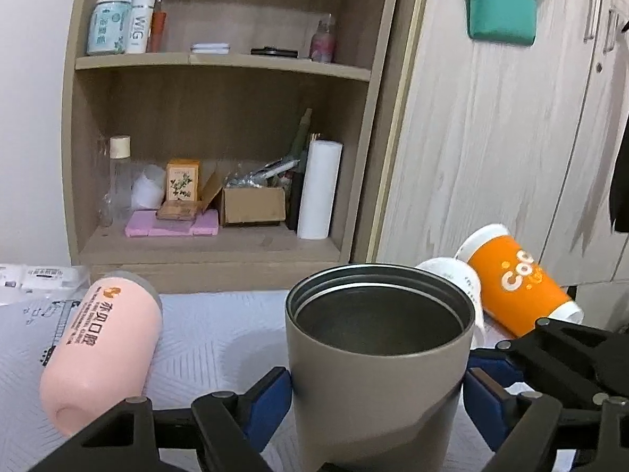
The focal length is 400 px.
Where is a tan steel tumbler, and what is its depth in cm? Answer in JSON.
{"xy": [376, 339], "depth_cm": 17.4}
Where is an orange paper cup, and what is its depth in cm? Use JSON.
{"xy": [518, 293], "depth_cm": 37.1}
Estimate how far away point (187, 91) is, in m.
0.695
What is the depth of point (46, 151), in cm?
67.5
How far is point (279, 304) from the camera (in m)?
0.359
